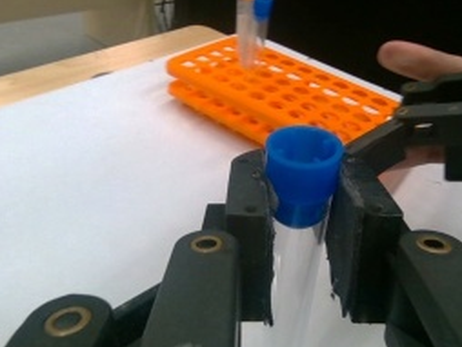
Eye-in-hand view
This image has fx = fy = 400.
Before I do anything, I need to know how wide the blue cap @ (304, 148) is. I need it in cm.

1.7 centimetres.

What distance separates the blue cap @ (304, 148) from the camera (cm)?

10.9 centimetres.

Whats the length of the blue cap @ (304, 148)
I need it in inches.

1.1 inches.

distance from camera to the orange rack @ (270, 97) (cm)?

37.3 centimetres.

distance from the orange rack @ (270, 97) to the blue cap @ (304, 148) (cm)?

27.2 centimetres.

